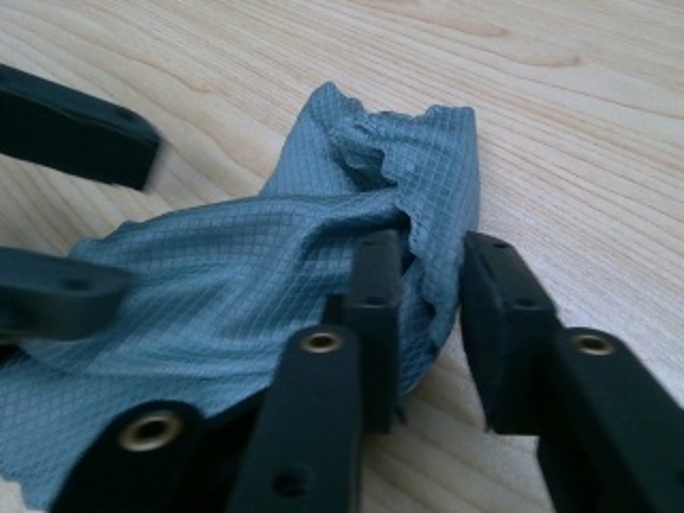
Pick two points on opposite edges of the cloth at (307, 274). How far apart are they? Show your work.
Actual span ≈ 13.9 cm
Edge pixels: (0, 472), (475, 167)
Span in the image = √((475 − 0)² + (472 − 167)²) = 564 px
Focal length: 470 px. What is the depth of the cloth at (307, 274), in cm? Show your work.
Distance from the camera = focal length × actual span / span in the image = 470 × 13.9 / 564 = 11.6 cm
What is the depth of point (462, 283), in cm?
9.7
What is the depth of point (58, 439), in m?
0.112
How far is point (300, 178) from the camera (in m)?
0.147
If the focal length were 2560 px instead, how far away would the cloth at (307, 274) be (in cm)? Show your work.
Distance from the camera = focal length × actual span / span in the image = 2560 × 13.9 / 564 = 63.1 cm
